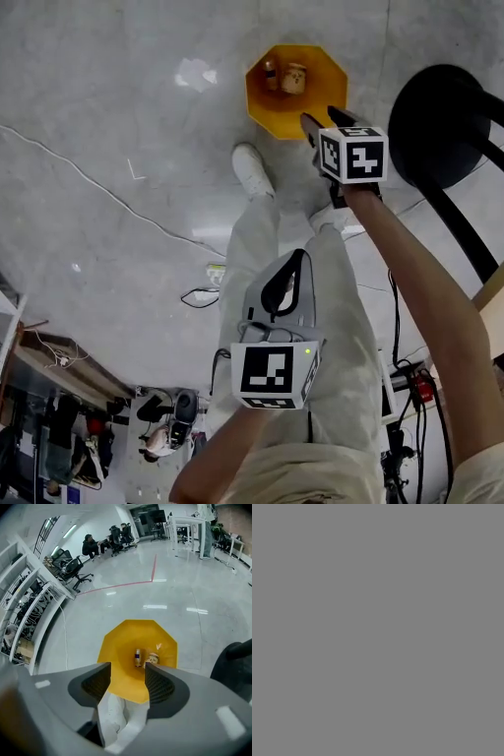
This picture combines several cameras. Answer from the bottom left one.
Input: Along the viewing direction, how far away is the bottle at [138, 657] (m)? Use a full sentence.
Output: From the viewpoint of this photo, the bottle at [138, 657] is 0.391m away.
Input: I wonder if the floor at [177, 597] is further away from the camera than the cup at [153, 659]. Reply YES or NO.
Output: YES
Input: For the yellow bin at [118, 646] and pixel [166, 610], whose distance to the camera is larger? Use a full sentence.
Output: Of the yellow bin at [118, 646] and pixel [166, 610], the one sitting further away is pixel [166, 610].
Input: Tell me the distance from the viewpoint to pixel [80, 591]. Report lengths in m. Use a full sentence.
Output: The distance from the camera to pixel [80, 591] is 1.389m.
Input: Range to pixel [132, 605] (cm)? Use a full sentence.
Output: Pixel [132, 605] has a depth from the camera of 64.6cm.
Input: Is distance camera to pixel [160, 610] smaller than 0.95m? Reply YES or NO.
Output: YES
